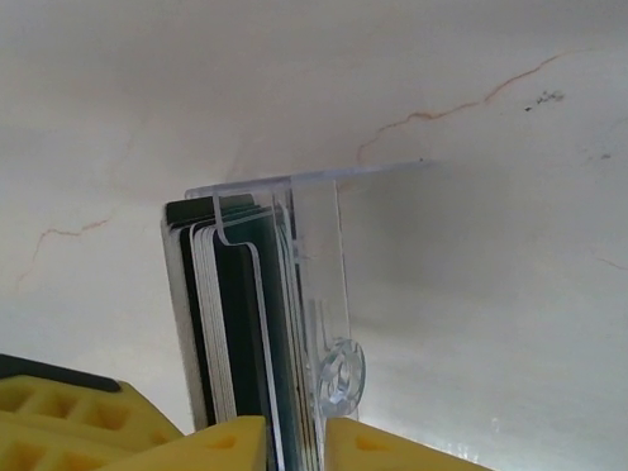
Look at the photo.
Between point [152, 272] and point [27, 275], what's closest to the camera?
point [152, 272]
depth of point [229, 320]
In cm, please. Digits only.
13.0
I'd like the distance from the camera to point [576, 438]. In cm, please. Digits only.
17.4
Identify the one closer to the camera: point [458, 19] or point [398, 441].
point [398, 441]
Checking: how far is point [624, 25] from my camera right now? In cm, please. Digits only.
15.1
